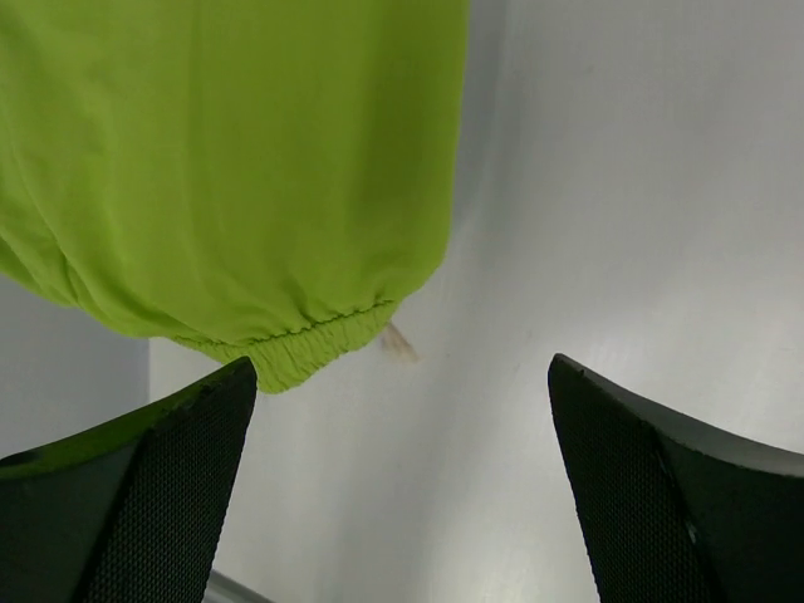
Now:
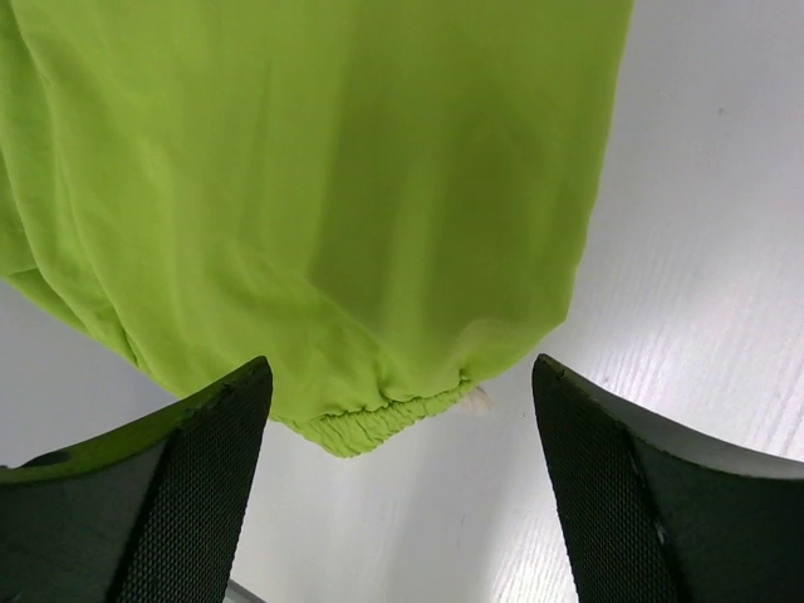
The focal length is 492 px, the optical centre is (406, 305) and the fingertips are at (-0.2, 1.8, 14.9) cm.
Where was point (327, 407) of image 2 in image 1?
[253, 330]
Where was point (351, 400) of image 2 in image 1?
[275, 322]
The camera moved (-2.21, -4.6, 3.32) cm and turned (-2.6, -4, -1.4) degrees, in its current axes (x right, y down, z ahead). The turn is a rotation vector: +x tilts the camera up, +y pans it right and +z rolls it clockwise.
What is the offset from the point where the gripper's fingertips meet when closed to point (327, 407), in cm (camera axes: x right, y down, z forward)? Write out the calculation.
Same point in image 1: (253, 330)
Lens distortion: small
With the camera's turn undone = (253, 330) rotated by (2.6, 4, 1.4) degrees = (290, 304)
Shift in y = 304 − 407 = -103 px
Pixels from centre = 304 − 305 = -1 px
Depth = (focal length × move down − pixels from centre × move ahead) / shift = (492 × (-4.6) − (-1) × 3.32) / (-103) = (-2263.2 − (-3.32)) / (-103) = -2259.88 / (-103) = 21.9 cm
Right of the camera = (x − centre x) × depth / focal length = (327 − 406) × 21.9 / 492 = -3.5 cm
Down from the camera = (y − centre y) × depth / focal length = (407 − 305) × 21.9 / 492 = 4.5 cm
Offset = (right, down, depth) − fingertips = (-3.5, 4.5, 21.9) − (-0.2, 1.8, 14.9) = (-3.3, 2.7, 7.0) cm
Is that point where the fingertips would close? no
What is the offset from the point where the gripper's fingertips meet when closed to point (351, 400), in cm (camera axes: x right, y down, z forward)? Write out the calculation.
Same point in image 1: (275, 322)
Lens distortion: small
With the camera's turn undone = (275, 322) rotated by (2.6, 4, 1.4) degrees = (311, 297)
Shift in y = 297 − 400 = -103 px
Pixels from centre = 297 − 305 = -8 px
Depth = (focal length × move down − pixels from centre × move ahead) / shift = (492 × (-4.6) − (-8) × 3.32) / (-103) = (-2263.2 − (-26.56)) / (-103) = -2236.64 / (-103) = 21.7 cm
Right of the camera = (x − centre x) × depth / focal length = (351 − 406) × 21.7 / 492 = -2.4 cm
Down from the camera = (y − centre y) × depth / focal length = (400 − 305) × 21.7 / 492 = 4.2 cm
Offset = (right, down, depth) − fingertips = (-2.4, 4.2, 21.7) − (-0.2, 1.8, 14.9) = (-2.2, 2.4, 6.8) cm
Is that point where the fingertips would close? no
